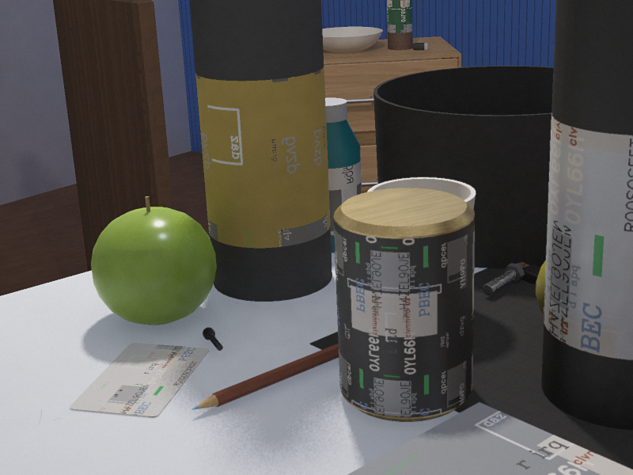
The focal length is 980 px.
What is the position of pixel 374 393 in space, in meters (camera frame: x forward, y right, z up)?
(0.519, 0.031, -0.082)

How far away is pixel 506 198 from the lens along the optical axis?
70.4 centimetres

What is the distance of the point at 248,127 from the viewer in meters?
0.646

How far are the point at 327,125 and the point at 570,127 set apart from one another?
296 mm

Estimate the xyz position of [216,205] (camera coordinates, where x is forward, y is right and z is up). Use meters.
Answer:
(0.680, -0.069, 0.022)

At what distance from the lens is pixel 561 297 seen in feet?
1.671

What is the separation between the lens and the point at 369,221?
496mm

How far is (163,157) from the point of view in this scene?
216.1 cm

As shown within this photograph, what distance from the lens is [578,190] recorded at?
0.482 m

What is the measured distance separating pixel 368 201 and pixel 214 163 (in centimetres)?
17.4

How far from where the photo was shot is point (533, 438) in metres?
0.445

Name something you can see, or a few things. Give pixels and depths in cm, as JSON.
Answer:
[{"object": "bolt", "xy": [211, 337], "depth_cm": 62.3}, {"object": "can", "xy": [405, 302], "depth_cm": 49.6}, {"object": "pencil", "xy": [270, 378], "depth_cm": 56.5}, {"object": "card", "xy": [141, 380], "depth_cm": 58.1}]

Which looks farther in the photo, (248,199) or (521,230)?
(521,230)

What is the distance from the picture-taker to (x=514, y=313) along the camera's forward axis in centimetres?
64.8

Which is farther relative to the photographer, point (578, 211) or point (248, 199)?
point (248, 199)

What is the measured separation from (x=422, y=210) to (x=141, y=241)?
199 millimetres

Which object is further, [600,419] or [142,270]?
[142,270]

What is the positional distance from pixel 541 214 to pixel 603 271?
0.228 m
